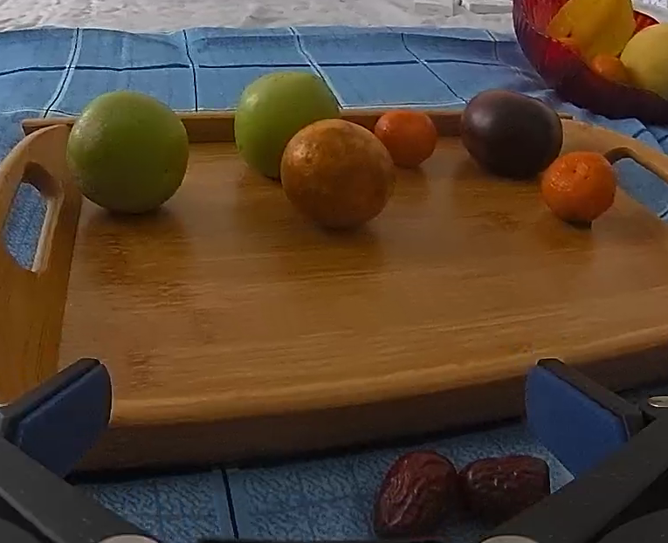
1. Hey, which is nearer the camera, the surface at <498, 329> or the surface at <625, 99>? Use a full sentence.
The nearer to the camera, of the surface at <498, 329> and the surface at <625, 99>, is the surface at <498, 329>.
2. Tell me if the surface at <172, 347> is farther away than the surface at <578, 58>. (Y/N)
N
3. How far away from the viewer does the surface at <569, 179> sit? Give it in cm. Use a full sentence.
The surface at <569, 179> lies at roughly 33.1 centimetres from the camera.
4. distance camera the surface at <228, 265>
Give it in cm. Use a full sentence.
The picture puts the surface at <228, 265> at a depth of 28.5 centimetres.
